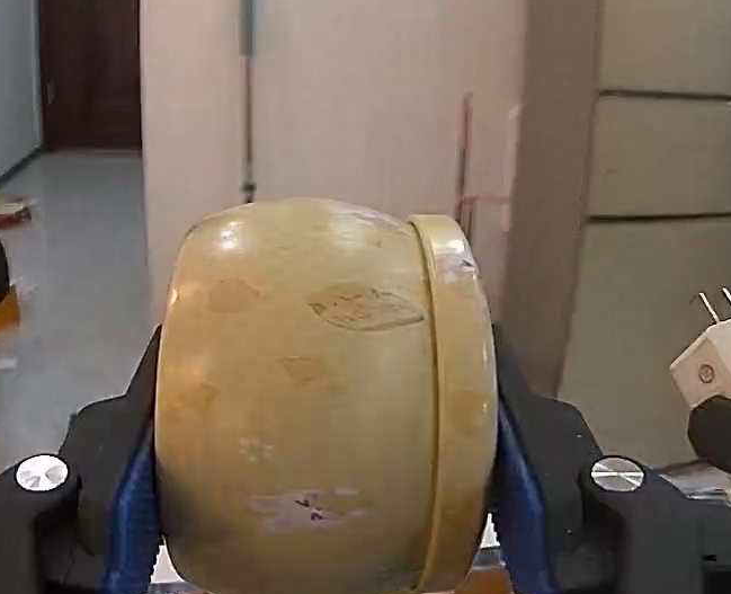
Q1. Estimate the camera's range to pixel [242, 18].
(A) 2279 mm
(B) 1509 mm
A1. (B) 1509 mm

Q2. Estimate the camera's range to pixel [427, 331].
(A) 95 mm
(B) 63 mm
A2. (A) 95 mm

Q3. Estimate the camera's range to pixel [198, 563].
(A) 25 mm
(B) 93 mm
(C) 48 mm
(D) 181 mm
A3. (B) 93 mm

